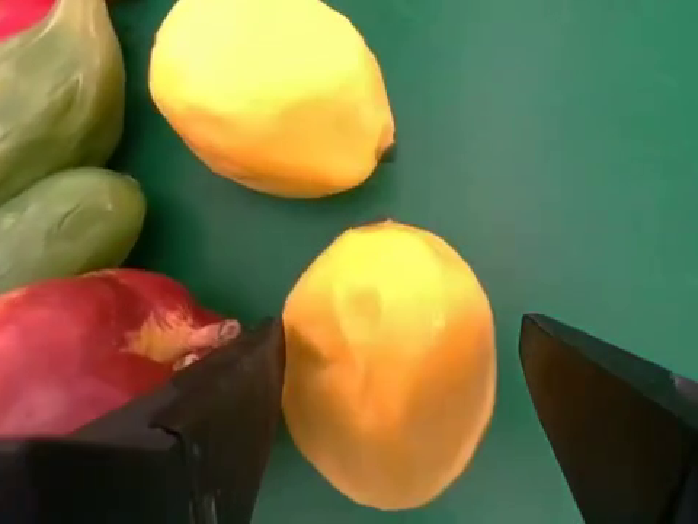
- closer to camera (the yellow lemon seen at (390, 361) vs the spot at (151, 155)): the yellow lemon seen at (390, 361)
- the spot at (282, 32) depth from viewpoint: 11.5cm
- the spot at (524, 288) compared to the spot at (227, 361), nearer: the spot at (227, 361)
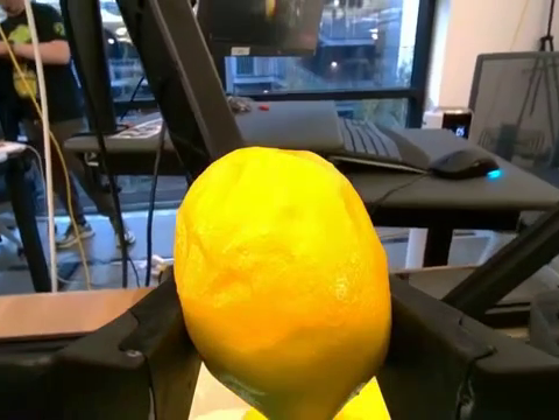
- closer to camera (the yellow lemon seen at (283, 281) vs the spot at (99, 22)): the yellow lemon seen at (283, 281)
- the spot at (444, 274) depth from viewpoint: 45.2cm
- the spot at (418, 302) compared to the spot at (132, 18), nearer: the spot at (418, 302)
